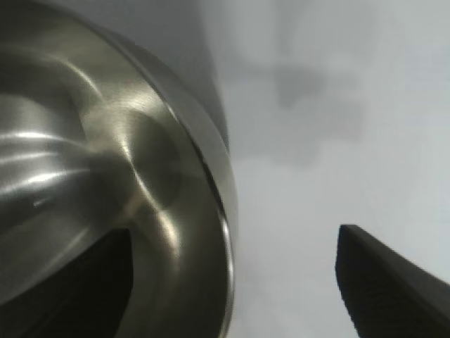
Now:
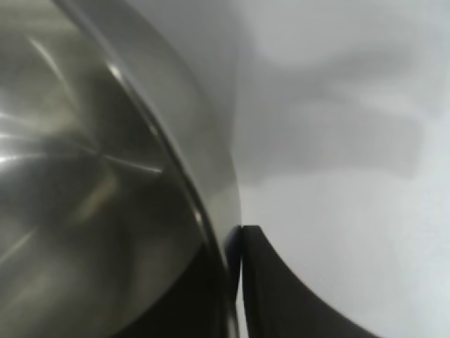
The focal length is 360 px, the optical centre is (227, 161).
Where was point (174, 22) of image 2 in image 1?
out of view
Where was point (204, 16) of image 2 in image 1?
out of view
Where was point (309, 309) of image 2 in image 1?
on the gripper
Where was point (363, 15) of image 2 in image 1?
out of view
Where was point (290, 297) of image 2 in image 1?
on the gripper
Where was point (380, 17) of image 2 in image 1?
out of view
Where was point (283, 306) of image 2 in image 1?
on the gripper
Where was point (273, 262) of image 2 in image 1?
on the gripper
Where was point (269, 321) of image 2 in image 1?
on the gripper
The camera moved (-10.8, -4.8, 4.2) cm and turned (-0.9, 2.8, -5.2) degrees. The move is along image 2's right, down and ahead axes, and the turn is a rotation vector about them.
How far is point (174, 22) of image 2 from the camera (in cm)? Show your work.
Same point in image 1: out of view, so can't triangulate
Depth by eye ~ 16.2 cm
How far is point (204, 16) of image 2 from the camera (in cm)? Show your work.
Same point in image 1: out of view, so can't triangulate
Depth by eye ~ 15.8 cm
